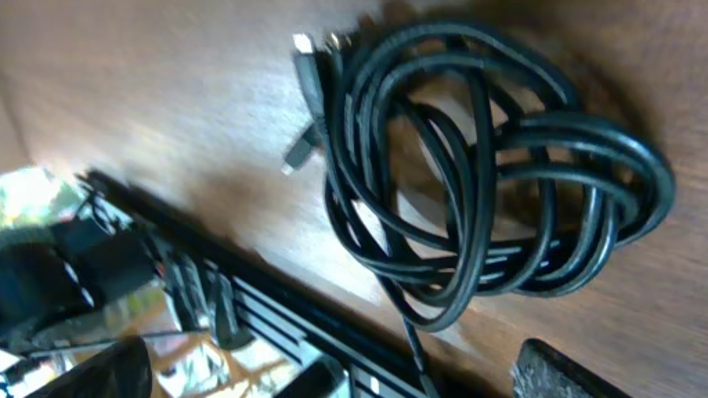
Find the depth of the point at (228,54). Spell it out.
eleven inches
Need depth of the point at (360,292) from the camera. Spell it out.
eleven inches
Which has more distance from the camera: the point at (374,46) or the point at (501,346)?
the point at (501,346)
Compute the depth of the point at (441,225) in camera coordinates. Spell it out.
nine inches
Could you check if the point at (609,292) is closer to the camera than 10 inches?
yes
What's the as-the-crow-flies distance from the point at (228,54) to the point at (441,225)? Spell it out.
seven inches
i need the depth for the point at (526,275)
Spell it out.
six inches
